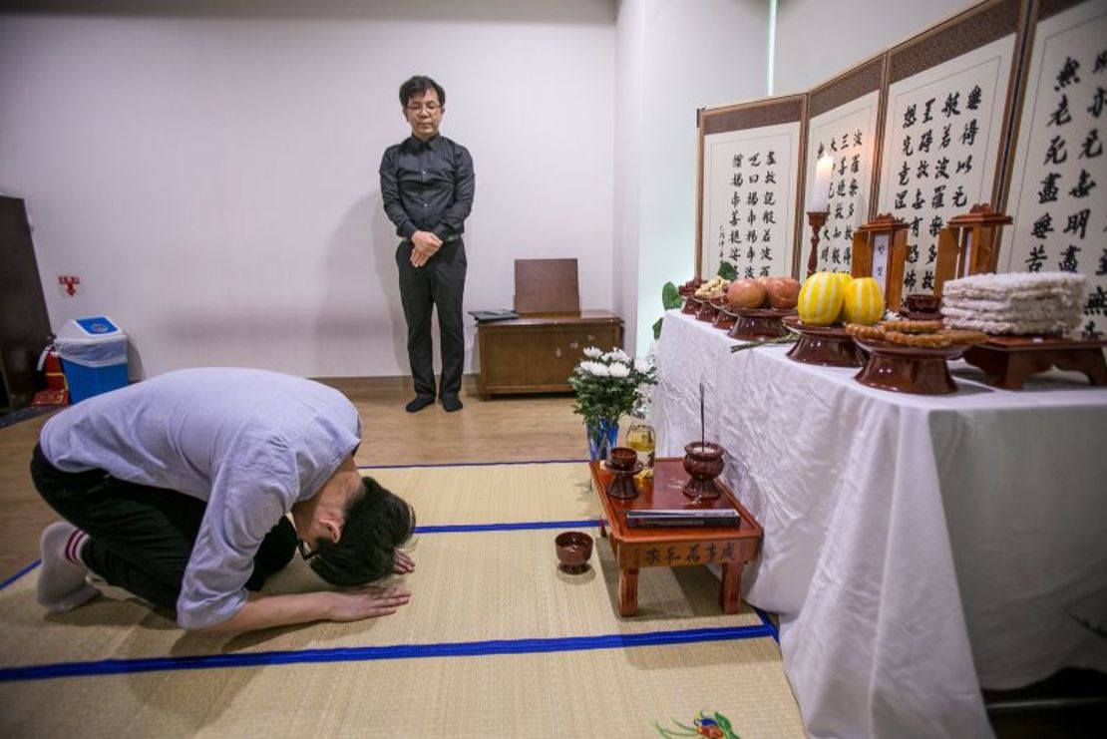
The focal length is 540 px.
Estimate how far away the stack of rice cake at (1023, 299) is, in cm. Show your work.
Opposite edges: (941, 303), (1085, 303)
Actual size ≈ 26.4 cm
Size in the image = 1085 - 941 = 144 px
Depth = focal length * actual size / size in the image = 540 * 26.4 / 144 = 99.0 cm
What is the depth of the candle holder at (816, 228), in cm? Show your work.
Opposite edges: (815, 211), (814, 273)
Actual size ≈ 19.7 cm
Size in the image = sqrt((815 - 814)^2 + (273 - 211)^2) = 62 px
Depth = focal length * actual size / size in the image = 540 * 19.7 / 62 = 171.6 cm
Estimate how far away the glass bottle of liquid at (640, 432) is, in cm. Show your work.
Opposite edges: (648, 395), (648, 468)
Actual size ≈ 22.6 cm
Size in the image = 468 - 395 = 73 px
Depth = focal length * actual size / size in the image = 540 * 22.6 / 73 = 167.2 cm
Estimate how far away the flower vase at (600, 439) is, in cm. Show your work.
Opposite edges: (602, 418), (602, 460)
Actual size ≈ 16.0 cm
Size in the image = 460 - 418 = 42 px
Depth = focal length * actual size / size in the image = 540 * 16.0 / 42 = 205.7 cm
